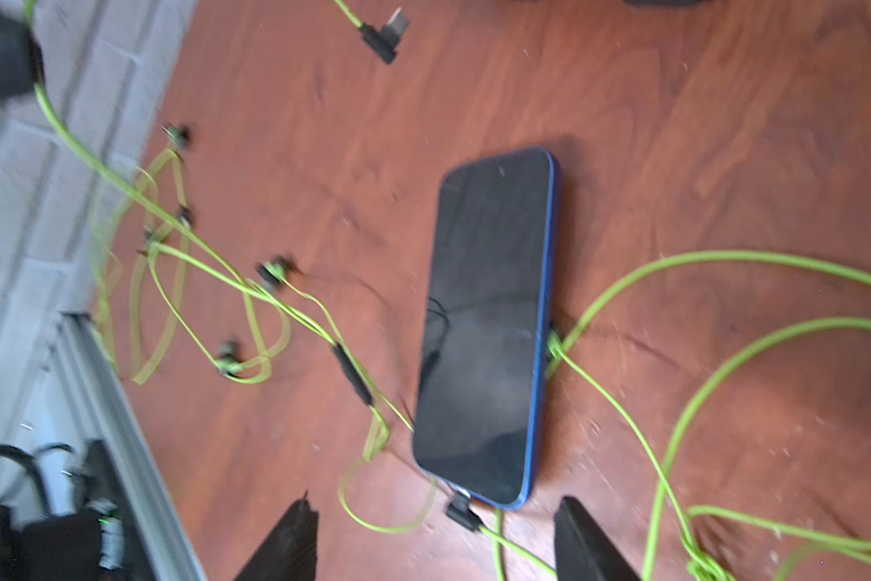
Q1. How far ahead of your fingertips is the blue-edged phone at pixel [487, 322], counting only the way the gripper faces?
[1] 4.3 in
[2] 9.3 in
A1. 1

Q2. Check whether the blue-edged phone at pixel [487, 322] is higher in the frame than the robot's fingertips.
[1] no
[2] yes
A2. 2

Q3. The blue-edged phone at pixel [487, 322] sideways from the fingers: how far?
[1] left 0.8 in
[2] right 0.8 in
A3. 2

